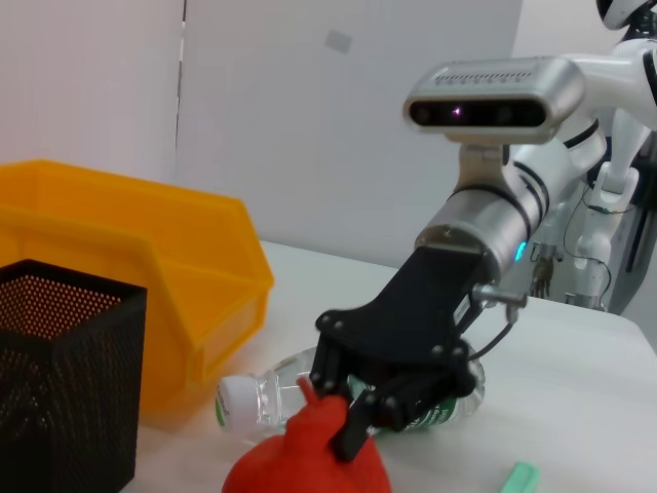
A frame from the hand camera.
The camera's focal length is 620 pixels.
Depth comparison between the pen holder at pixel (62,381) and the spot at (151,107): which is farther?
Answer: spot at (151,107)
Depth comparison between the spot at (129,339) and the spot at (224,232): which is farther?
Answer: spot at (224,232)
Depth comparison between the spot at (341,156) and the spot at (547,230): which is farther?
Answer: spot at (547,230)
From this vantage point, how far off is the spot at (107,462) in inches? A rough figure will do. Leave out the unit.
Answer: 12
